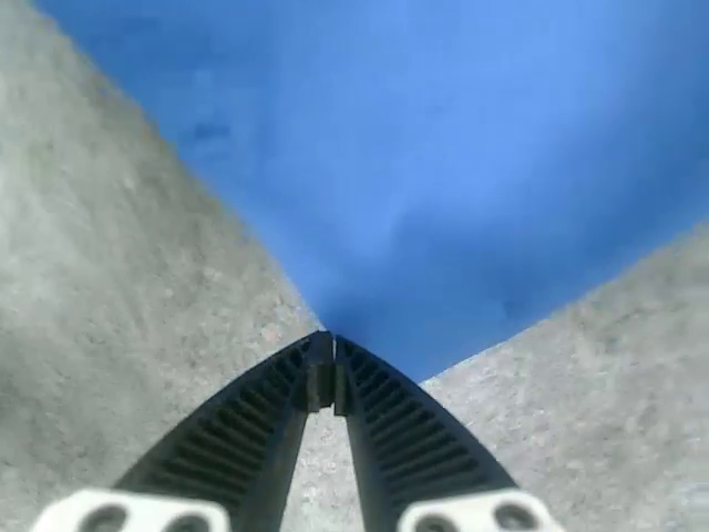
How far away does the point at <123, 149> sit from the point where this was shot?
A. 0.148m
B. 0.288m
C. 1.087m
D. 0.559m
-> A. 0.148m
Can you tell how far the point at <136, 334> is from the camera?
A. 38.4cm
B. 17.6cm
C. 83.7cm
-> B. 17.6cm
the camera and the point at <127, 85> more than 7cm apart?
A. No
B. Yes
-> B. Yes
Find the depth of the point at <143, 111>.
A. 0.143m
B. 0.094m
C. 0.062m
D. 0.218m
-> A. 0.143m
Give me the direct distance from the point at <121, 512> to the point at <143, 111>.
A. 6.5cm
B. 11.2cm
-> B. 11.2cm
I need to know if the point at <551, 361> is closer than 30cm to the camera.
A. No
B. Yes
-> B. Yes
